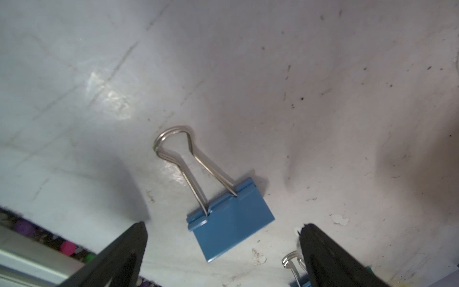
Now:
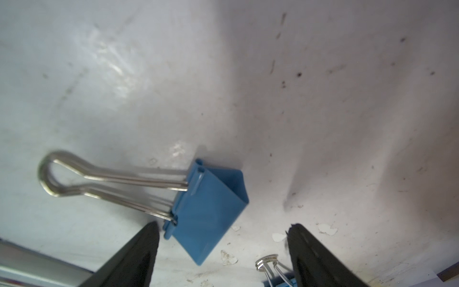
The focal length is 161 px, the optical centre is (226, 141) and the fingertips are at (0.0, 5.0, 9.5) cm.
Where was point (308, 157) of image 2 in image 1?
[315, 155]
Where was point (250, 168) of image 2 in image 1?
[273, 169]
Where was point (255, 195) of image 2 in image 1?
[277, 191]
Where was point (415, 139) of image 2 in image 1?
[393, 133]
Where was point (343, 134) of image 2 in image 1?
[338, 135]
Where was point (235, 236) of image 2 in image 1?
[264, 232]
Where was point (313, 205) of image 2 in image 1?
[324, 196]
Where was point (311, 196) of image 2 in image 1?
[322, 188]
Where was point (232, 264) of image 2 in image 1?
[261, 263]
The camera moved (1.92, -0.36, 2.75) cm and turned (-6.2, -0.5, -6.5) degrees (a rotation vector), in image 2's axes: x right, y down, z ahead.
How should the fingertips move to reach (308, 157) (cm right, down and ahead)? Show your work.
Same point in image 1: (315, 155)
Lens distortion: small
With the camera's turn undone = (315, 155) rotated by (6.2, 0.5, 6.5) degrees = (315, 148)
Shift in y = 148 − 157 = -9 px, too small to triangulate
Estimated depth ≈ 8.7 cm
Right of the camera = (x − centre x) × depth / focal length = (308 − 226) × 8.7 / 161 = 4.4 cm
Down from the camera = (y − centre y) × depth / focal length = (157 − 141) × 8.7 / 161 = 0.9 cm
From the fingertips = (right, down, depth) − fingertips = (4.4, 0.9, 8.7) − (0.0, 5.0, 9.5) = (4.4, -4.1, -0.8) cm
Would closing now pinch that exact spot? no
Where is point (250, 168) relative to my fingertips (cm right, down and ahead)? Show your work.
Same point in image 1: (273, 169)
Lens distortion: small
With the camera's turn undone = (273, 169) rotated by (6.2, 0.5, 6.5) degrees = (271, 157)
Shift in x = 271 − 250 = 21 px
Pixels from centre = 271 − 226 = 45 px
Depth = (focal length × move right − pixels from centre × move ahead) / shift = (161 × 1.92 − 45 × 2.75) / 21 = (309.12 − 123.75) / 21 = 185.37 / 21 = 8.8 cm
Right of the camera = (x − centre x) × depth / focal length = (250 − 226) × 8.8 / 161 = 1.3 cm
Down from the camera = (y − centre y) × depth / focal length = (168 − 141) × 8.8 / 161 = 1.5 cm
From the fingertips = (right, down, depth) − fingertips = (1.3, 1.5, 8.8) − (0.0, 5.0, 9.5) = (1.3, -3.5, -0.7) cm
Would closing now pinch that exact spot? no
